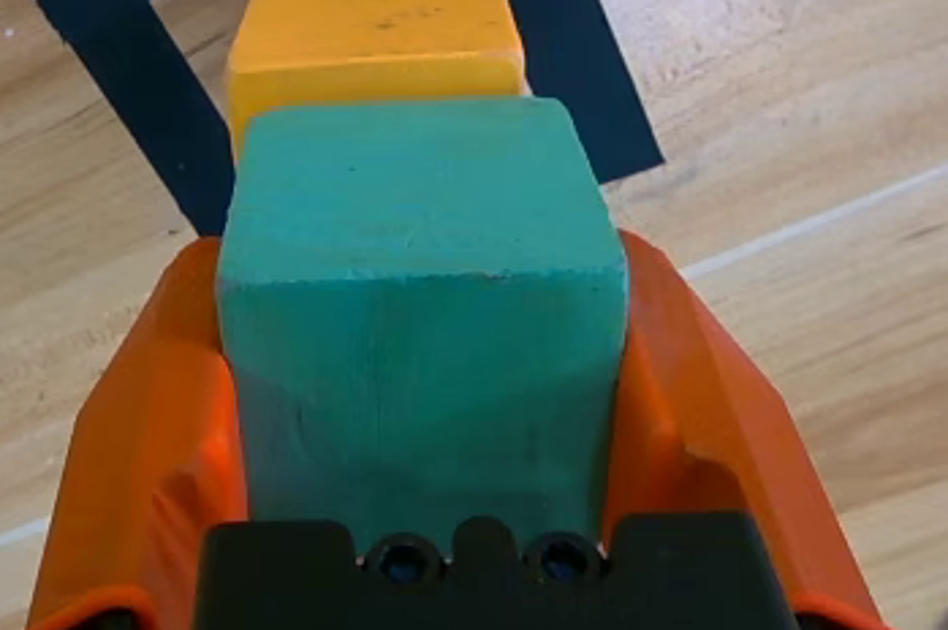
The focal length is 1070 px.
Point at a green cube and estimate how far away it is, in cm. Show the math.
Pixel: (414, 286)
Edge pixels: (225, 334), (629, 316)
Size in the image = sqrt((629 - 225)**2 + (334 - 316)**2) = 404 px
Actual size ~ 4.1 cm
Depth = focal length * actual size / size in the image = 1070 * 4.1 / 404 = 10.9 cm
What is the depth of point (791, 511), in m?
0.092
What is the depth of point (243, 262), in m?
0.110
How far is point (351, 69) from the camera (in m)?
0.136
